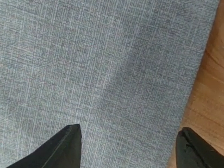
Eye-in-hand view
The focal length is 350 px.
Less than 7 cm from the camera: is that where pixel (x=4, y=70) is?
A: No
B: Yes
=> A
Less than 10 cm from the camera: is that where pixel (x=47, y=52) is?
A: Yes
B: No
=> B
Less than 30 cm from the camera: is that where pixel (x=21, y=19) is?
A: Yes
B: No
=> A
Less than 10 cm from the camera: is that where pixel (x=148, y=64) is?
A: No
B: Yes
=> A
